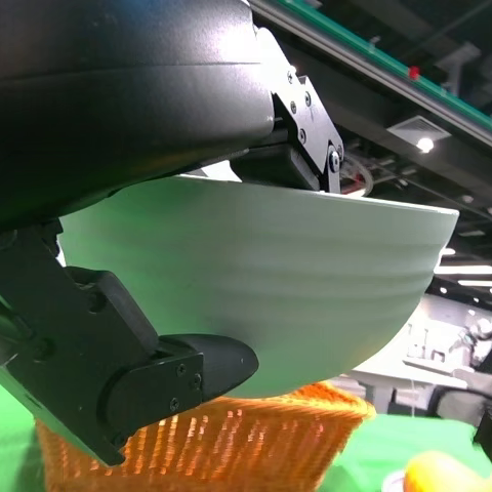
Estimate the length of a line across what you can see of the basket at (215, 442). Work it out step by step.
Real size: about 23.7 cm
Edge pixels: (45, 475), (351, 432)
Size in the image = sqrt((351 - 45)^2 + (475 - 432)^2) = 309 px
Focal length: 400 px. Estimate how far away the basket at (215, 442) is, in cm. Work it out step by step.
Depth = focal length * real size / size in the image = 400 * 23.7 / 309 = 30.7 cm
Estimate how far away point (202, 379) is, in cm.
9.5
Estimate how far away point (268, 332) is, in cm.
12.1
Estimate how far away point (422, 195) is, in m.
5.130
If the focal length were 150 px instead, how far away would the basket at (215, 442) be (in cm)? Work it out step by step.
Depth = focal length * real size / size in the image = 150 * 23.7 / 309 = 11.5 cm
